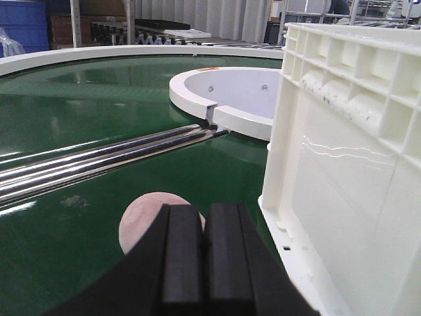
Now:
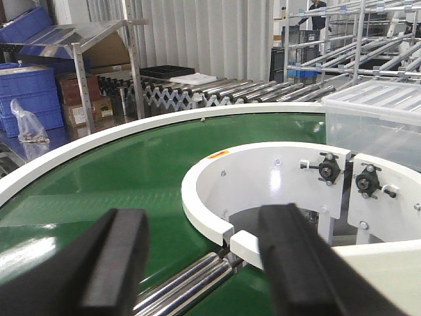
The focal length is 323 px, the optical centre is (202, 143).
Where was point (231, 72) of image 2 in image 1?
[226, 34]
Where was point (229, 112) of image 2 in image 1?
[222, 53]
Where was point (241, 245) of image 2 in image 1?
[225, 113]
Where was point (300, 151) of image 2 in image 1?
hidden
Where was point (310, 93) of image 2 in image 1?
hidden
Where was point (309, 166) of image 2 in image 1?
hidden
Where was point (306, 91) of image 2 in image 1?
hidden
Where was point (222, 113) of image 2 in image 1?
[214, 53]
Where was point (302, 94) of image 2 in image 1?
hidden
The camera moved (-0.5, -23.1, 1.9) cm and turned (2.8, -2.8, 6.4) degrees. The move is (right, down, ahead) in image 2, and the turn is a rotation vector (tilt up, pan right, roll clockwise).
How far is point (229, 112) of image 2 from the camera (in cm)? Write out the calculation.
Same point in image 1: (222, 53)
Lens distortion: small
With the camera's turn undone = (222, 53) rotated by (-2.8, 2.8, -6.4) degrees = (228, 67)
Parallax in y = 67 - 112 = -45 px
Pixels from centre = 67 - 143 = -76 px
Depth = (focal length * move down - pixels from centre * move ahead) / parallax = (323 * (-23.1) - (-76) * 1.9) / (-45) = (-7461.3 - (-144.4)) / (-45) = -7316.9 / (-45) = 162.6 cm
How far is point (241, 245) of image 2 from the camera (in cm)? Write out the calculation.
Same point in image 1: (225, 113)
Lens distortion: small
With the camera's turn undone = (225, 113) rotated by (-2.8, 2.8, -6.4) degrees = (238, 125)
Parallax in y = 125 - 245 = -120 px
Pixels from centre = 125 - 143 = -18 px
Depth = (focal length * move down - pixels from centre * move ahead) / parallax = (323 * (-23.1) - (-18) * 1.9) / (-120) = (-7461.3 - (-34.2)) / (-120) = -7427.1 / (-120) = 61.9 cm
